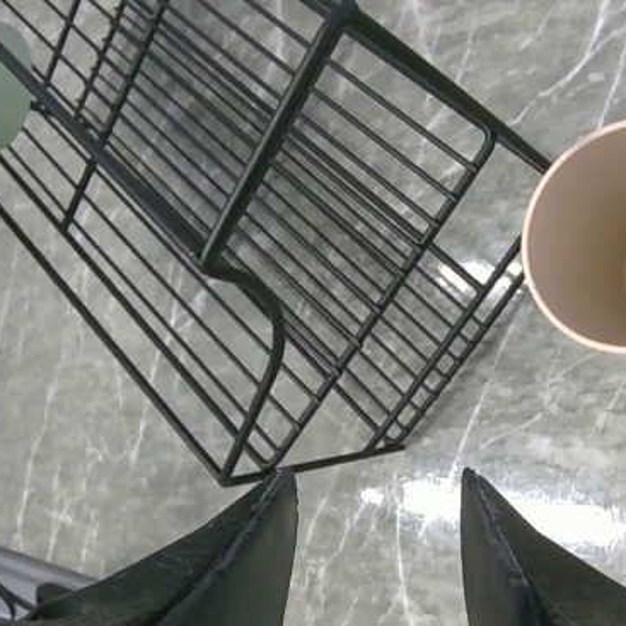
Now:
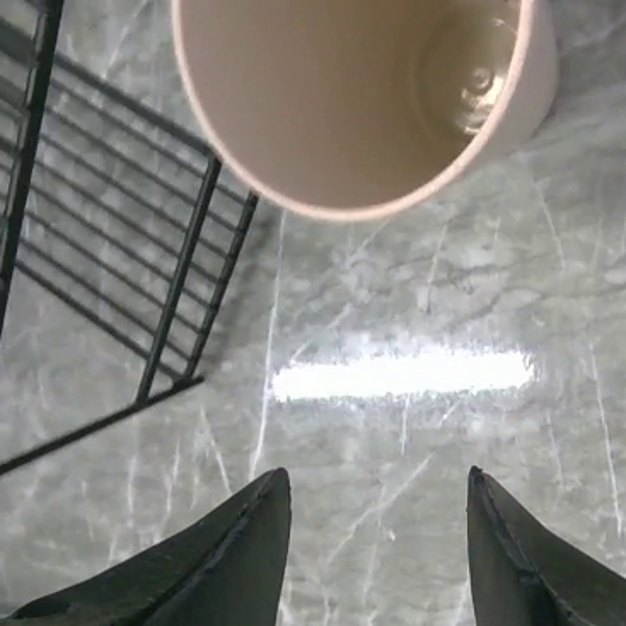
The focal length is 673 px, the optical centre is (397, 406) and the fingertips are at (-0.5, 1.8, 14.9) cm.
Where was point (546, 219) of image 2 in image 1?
out of view
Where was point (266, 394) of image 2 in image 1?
[453, 470]
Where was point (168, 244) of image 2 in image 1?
[409, 340]
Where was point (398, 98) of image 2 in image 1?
[616, 277]
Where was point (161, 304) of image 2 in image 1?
[392, 382]
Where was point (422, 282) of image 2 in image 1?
[603, 408]
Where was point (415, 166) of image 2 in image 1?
[621, 325]
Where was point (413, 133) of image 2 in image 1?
[623, 304]
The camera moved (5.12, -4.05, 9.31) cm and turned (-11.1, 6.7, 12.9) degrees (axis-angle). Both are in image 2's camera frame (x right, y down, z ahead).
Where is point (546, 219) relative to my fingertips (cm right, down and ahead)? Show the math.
In image 1: out of view, so can't triangulate
Depth by eye ~ 26.7 cm
Right of the camera = (x - centre x) * depth / focal length = (546 - 397) * 26.7 / 673 = 5.9 cm
Down from the camera = (y - centre y) * depth / focal length = (219 - 406) * 26.7 / 673 = -7.4 cm
Offset = (right, down, depth) - fingertips = (5.9, -7.4, 26.7) - (-0.5, 1.8, 14.9) = (6.4, -9.2, 11.8) cm
Would closing now pinch that exact spot? no
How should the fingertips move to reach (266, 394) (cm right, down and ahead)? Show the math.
In image 1: (453, 470)
Lens distortion: small
Corrected for the turn = (453, 470) rotated by (11.1, -6.7, -12.9) degrees = (373, 335)
Shift in x = 373 - 266 = 107 px
Pixels from centre = 373 - 397 = -24 px
Depth = (focal length * move right - pixels from centre * move ahead) / shift = (673 * 5.12 - (-24) * 9.31) / 107 = (3445.76 - (-223.44)) / 107 = 3669.2 / 107 = 34.3 cm
Right of the camera = (x - centre x) * depth / focal length = (266 - 397) * 34.3 / 673 = -6.7 cm
Down from the camera = (y - centre y) * depth / focal length = (394 - 406) * 34.3 / 673 = -0.6 cm
Offset = (right, down, depth) - fingertips = (-6.7, -0.6, 34.3) - (-0.5, 1.8, 14.9) = (-6.2, -2.4, 19.4) cm
Would closing now pinch that exact spot? no
